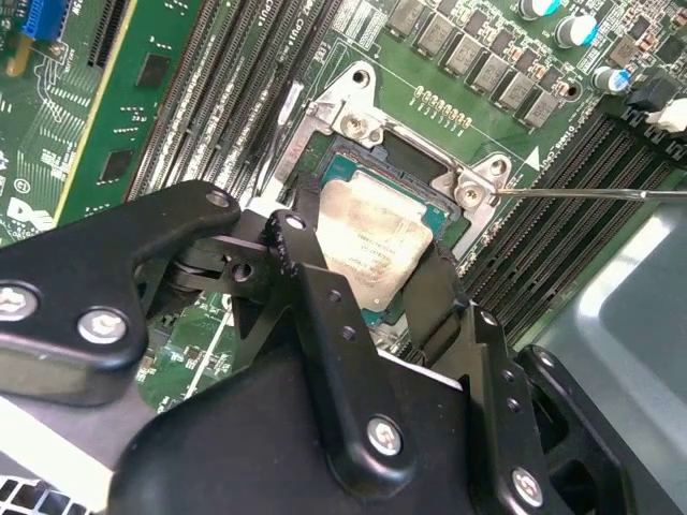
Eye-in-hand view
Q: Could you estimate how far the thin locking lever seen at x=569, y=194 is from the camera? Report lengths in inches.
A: 4.6 in.
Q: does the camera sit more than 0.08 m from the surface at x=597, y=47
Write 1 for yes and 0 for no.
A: 1
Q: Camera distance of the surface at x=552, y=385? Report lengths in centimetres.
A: 10.6 cm.
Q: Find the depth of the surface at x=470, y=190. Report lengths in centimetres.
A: 14.5 cm.
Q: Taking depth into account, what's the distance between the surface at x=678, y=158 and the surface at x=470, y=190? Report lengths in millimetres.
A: 66 mm.
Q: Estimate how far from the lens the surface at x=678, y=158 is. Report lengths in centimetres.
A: 13.5 cm.
